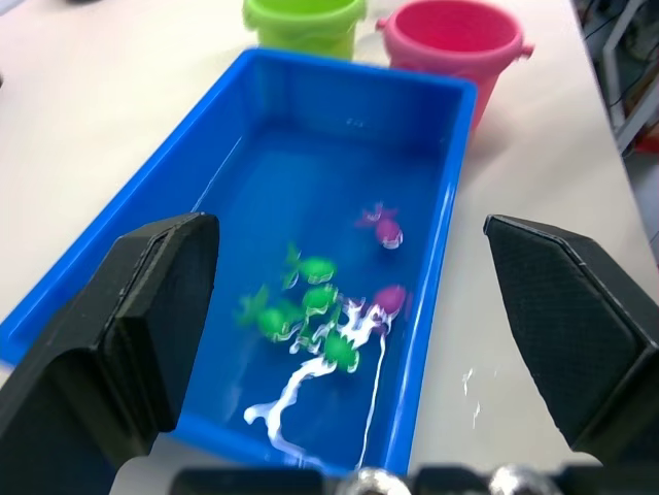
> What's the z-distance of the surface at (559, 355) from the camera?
about 7.2 centimeters
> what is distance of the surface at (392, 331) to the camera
about 24.2 centimeters
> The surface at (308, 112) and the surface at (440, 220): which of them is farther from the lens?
the surface at (308, 112)
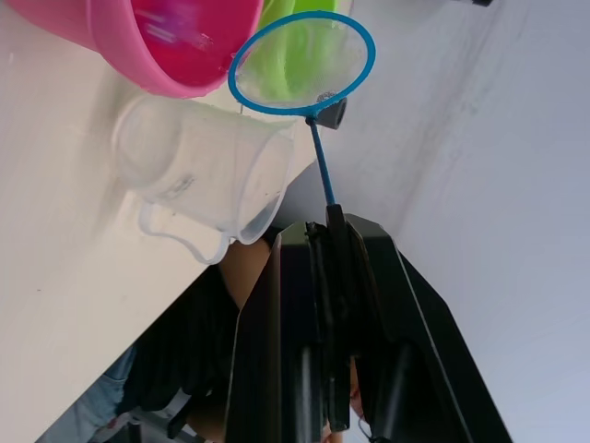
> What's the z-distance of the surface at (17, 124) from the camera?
about 19.0 centimeters
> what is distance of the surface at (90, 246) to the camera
about 27.8 centimeters
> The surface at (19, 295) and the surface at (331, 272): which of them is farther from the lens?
the surface at (19, 295)
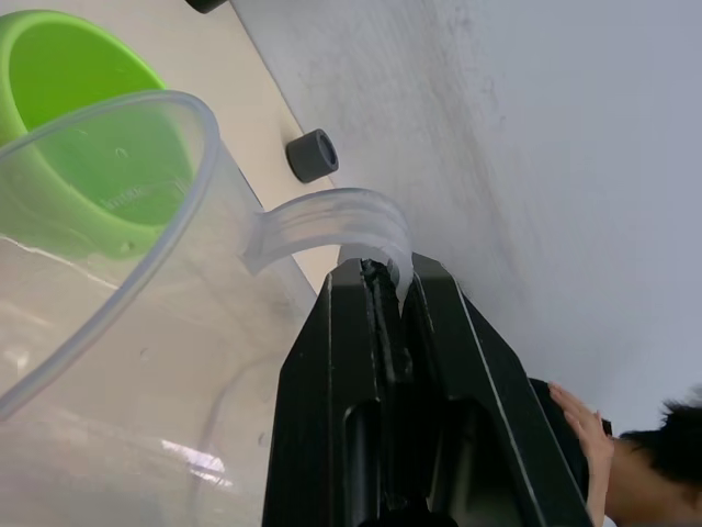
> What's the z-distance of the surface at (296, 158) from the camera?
about 61.1 centimeters
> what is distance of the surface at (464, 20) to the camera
about 58.4 centimeters
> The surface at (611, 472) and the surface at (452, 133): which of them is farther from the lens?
the surface at (611, 472)
